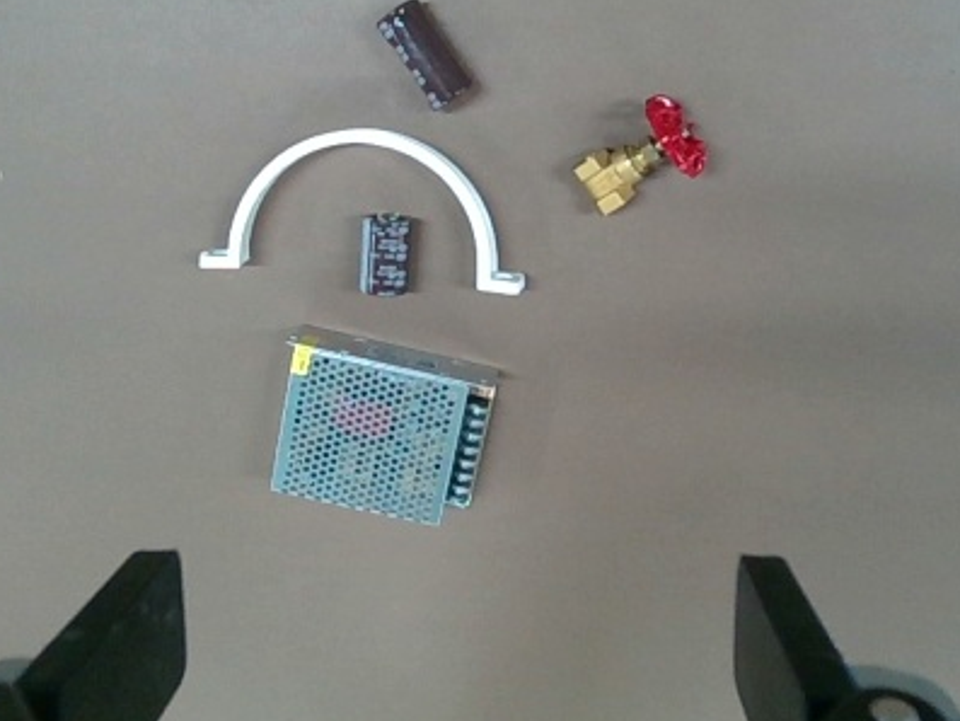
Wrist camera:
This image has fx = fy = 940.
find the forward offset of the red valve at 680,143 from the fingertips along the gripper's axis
around 0.371 m

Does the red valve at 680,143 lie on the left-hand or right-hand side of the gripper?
right

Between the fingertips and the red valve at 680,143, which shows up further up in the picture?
the red valve at 680,143

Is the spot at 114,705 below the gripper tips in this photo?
yes

